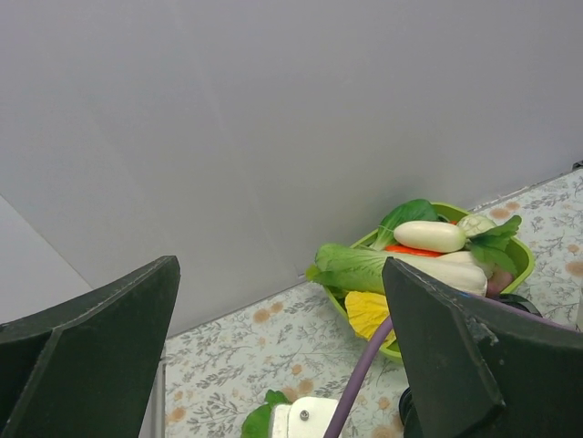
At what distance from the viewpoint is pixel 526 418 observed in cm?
6.5

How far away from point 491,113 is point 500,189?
0.729 ft

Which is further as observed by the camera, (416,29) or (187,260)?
(187,260)

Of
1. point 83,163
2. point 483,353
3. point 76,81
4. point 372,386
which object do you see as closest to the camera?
point 483,353

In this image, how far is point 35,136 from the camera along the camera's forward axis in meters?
0.552

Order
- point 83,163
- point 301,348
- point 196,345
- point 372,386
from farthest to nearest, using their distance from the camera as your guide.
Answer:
point 196,345, point 301,348, point 372,386, point 83,163

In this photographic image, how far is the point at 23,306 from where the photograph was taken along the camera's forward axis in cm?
53.3

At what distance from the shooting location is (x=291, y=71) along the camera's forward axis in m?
0.597

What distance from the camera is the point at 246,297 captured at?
0.858 metres

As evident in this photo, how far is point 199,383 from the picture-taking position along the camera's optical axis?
2.418 feet

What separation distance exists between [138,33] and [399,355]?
63.6 centimetres

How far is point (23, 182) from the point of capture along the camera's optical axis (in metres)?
0.586

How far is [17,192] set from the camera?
1.938 ft

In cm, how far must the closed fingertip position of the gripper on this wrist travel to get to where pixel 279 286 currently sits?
73.0

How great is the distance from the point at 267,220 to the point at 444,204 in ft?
1.329

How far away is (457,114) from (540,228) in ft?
1.050

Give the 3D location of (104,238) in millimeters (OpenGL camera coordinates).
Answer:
(-344, -31, -679)

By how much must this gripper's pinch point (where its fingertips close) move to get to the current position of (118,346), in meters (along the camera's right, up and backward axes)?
(-0.044, -0.016, 0.052)

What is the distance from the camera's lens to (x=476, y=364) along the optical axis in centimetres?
7.8

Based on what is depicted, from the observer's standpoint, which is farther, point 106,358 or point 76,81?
point 76,81

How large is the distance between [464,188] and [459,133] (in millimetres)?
151

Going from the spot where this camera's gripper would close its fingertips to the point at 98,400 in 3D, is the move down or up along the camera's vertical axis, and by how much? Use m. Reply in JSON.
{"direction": "down", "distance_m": 0.026}

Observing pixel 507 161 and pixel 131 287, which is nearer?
pixel 131 287

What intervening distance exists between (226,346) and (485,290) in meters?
0.529

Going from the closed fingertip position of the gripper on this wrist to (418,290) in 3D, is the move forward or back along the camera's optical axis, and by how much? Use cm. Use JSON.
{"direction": "back", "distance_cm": 3.7}

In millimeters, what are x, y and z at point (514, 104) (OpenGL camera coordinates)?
(487, 249, -749)

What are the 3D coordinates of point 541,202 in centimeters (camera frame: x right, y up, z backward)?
(60.7, 4.8, -83.3)
